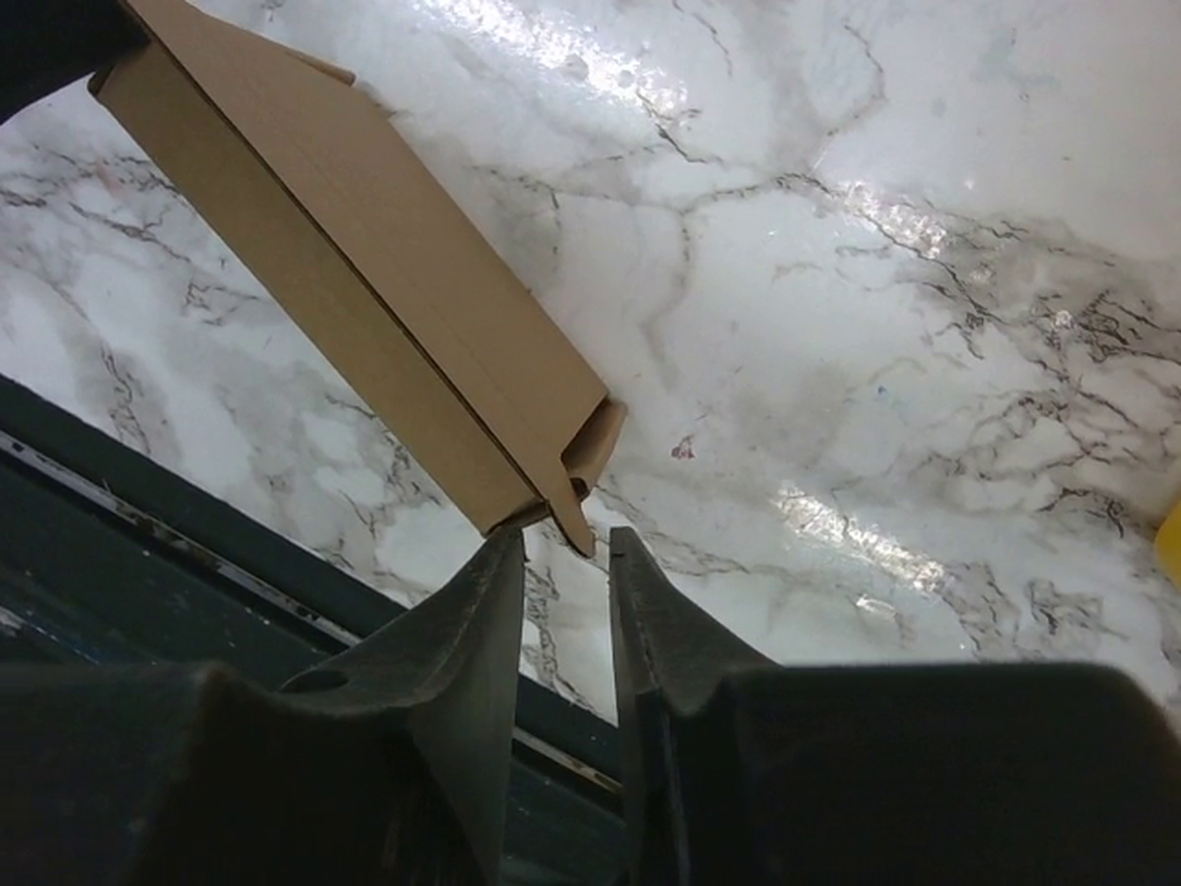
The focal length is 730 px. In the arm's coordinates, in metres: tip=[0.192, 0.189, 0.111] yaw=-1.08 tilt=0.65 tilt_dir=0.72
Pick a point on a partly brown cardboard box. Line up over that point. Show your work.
Partly brown cardboard box: at (281, 152)
Going straight down, the gripper lands at: (582, 513)
Gap right in the image ≈ -0.060 m
Gap up in the image ≈ 0.079 m
Image right, in the arm's axes = (cos(yaw), sin(yaw)) = (cos(-1.08), sin(-1.08)) = (0.471, -0.882)
Image up, in the arm's axes = (-sin(yaw), cos(yaw)) = (0.882, 0.471)
Move = gap right × image right + gap up × image up = -0.060 × (0.471, -0.882) + 0.079 × (0.882, 0.471) = (0.041, 0.090) m
Target = tip + move = (0.192, 0.189) + (0.041, 0.090) = (0.233, 0.279) m
Distance to move = √(0.041² + 0.090²) = 0.099 m
Lined up before moving (within 0.02 m)? 0.099 ≥ 0.02, so no
